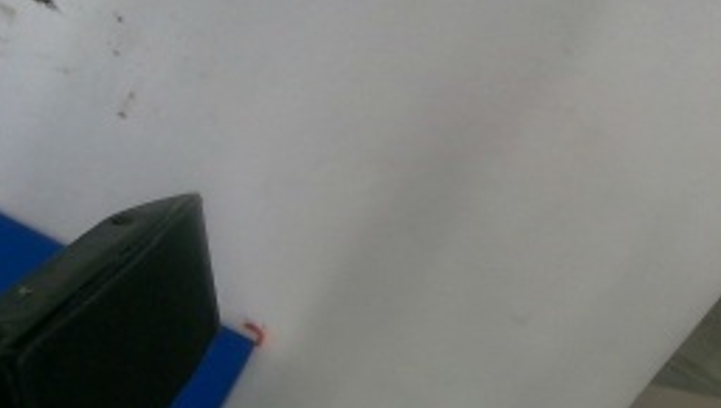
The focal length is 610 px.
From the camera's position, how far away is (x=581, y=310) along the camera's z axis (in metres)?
0.223

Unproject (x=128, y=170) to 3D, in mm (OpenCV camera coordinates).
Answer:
(-81, -12, 231)

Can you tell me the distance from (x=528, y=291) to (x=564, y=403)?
5.3 cm

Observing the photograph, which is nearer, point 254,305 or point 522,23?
point 522,23

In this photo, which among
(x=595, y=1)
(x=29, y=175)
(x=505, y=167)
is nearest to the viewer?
(x=595, y=1)

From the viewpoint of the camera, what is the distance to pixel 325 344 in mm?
243

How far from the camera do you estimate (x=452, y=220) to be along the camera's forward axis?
0.219 metres

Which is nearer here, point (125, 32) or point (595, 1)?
point (595, 1)

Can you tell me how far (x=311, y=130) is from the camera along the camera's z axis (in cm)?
21.6

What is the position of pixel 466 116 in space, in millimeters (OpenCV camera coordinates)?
(36, -30, 206)

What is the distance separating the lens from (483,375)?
0.779 feet

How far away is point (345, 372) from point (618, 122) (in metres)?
0.141

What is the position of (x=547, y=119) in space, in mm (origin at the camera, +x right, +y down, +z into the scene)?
(64, -29, 201)

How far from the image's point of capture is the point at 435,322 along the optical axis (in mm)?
233

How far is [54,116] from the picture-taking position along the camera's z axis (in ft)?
0.748

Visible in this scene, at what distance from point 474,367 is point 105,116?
6.39 inches

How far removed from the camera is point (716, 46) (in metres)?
0.185

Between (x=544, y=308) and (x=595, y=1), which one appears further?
(x=544, y=308)

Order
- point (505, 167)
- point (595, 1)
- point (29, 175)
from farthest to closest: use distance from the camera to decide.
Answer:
1. point (29, 175)
2. point (505, 167)
3. point (595, 1)

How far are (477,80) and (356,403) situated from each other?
0.137 metres

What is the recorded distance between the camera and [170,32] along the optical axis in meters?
0.212

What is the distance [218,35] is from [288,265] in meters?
0.085

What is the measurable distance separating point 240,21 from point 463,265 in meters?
0.114
